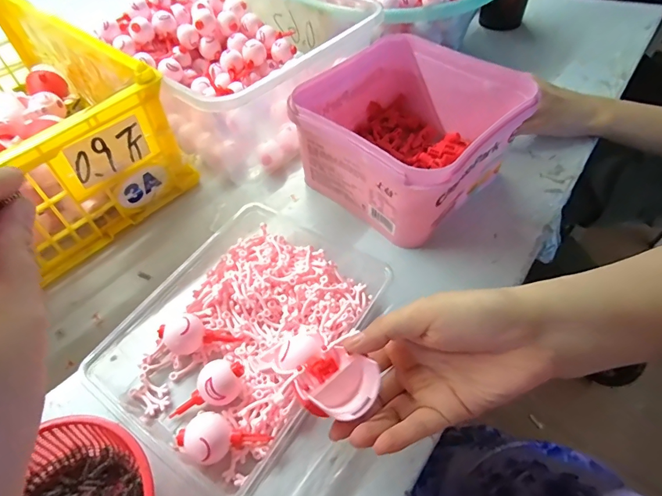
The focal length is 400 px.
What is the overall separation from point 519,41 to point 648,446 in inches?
37.65

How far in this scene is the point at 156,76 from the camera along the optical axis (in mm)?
385

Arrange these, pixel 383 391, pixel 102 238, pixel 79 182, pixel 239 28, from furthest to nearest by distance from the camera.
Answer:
pixel 239 28
pixel 102 238
pixel 79 182
pixel 383 391

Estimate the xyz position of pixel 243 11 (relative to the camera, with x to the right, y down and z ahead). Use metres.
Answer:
(-0.138, -0.371, 0.621)

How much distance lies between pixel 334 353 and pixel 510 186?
315 mm

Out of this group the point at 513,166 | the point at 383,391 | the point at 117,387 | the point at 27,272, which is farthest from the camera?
the point at 513,166

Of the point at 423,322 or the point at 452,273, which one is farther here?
the point at 452,273

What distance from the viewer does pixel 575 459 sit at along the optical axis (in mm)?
555

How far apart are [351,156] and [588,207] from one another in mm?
631

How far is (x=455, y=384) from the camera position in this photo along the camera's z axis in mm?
257

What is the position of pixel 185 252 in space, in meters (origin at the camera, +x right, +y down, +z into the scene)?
(-0.162, 0.005, 0.436)

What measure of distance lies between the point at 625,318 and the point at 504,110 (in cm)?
28.2

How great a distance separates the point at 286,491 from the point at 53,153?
349 millimetres

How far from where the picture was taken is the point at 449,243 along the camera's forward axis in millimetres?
430

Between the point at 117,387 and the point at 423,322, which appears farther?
the point at 117,387

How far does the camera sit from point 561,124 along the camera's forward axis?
507 millimetres

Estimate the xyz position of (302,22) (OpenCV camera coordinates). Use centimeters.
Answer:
(-4.2, -32.5, 57.6)

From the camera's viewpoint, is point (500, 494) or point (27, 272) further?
point (500, 494)

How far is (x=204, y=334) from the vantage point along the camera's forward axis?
343 millimetres

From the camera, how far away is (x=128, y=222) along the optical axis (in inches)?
17.62

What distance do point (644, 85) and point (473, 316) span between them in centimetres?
92.6

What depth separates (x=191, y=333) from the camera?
33.7 cm

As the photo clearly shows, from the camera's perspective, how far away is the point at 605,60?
613 mm
